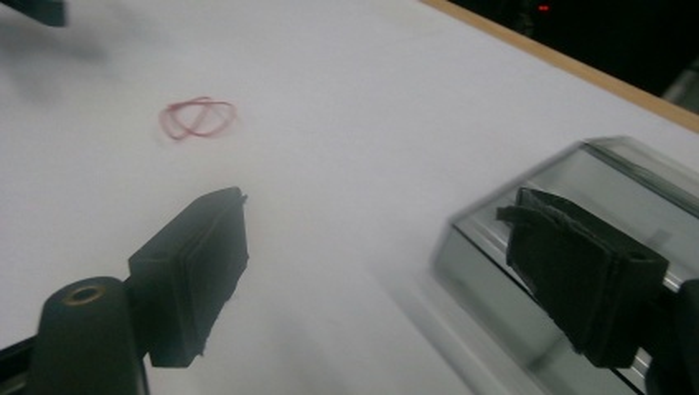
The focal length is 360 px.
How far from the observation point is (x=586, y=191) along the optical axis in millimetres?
222

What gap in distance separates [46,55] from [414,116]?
0.304m

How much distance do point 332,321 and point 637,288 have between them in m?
0.123

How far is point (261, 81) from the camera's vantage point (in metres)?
0.300

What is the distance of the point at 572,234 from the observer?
76mm

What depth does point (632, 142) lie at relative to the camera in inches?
11.71

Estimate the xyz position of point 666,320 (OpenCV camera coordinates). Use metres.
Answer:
(0.055, 0.021, 0.062)

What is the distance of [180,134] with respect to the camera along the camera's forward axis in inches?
9.55

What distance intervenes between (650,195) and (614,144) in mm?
116

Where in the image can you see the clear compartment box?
(487, 278)

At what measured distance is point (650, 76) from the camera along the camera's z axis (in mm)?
1292

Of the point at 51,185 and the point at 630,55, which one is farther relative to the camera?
the point at 630,55

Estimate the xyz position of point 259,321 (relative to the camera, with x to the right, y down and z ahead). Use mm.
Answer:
(-40, 56, 160)

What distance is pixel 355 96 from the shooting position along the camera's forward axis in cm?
30.0

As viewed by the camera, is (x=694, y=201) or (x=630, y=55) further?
(x=630, y=55)

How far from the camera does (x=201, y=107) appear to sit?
0.265 metres

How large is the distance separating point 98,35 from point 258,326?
32.2cm

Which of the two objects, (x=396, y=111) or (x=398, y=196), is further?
(x=396, y=111)
